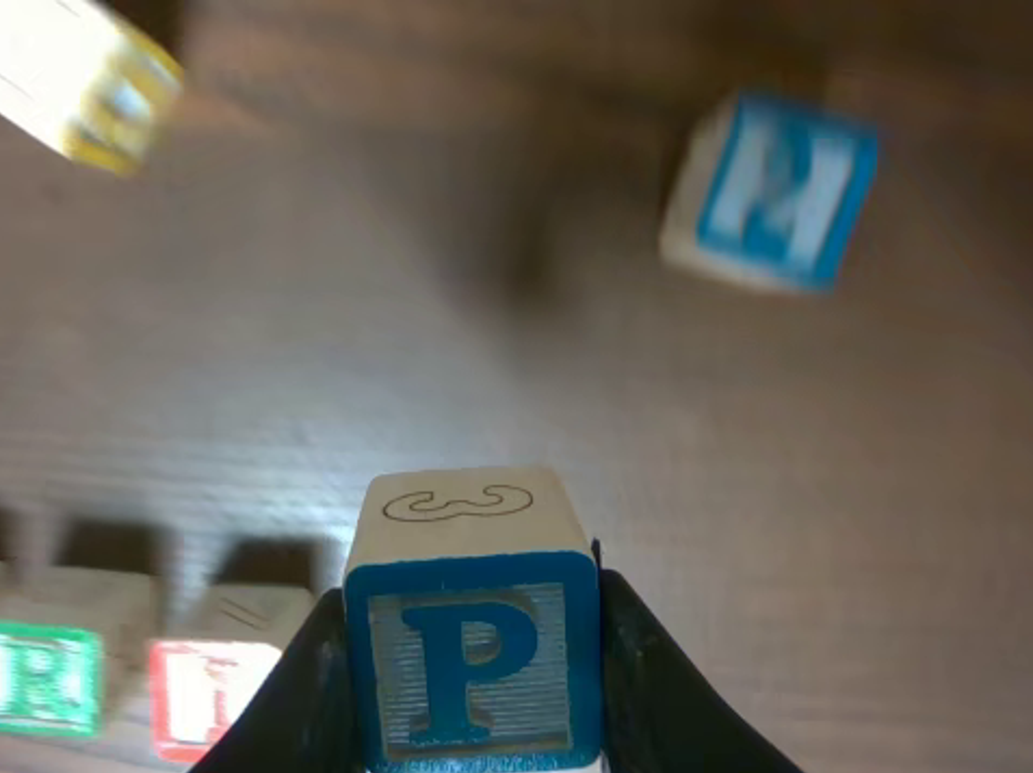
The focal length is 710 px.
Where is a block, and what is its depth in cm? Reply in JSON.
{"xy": [473, 603], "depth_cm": 8.1}
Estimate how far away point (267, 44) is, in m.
0.166
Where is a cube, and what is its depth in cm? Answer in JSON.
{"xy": [55, 639], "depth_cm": 15.8}
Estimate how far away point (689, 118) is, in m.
0.166
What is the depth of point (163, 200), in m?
0.172
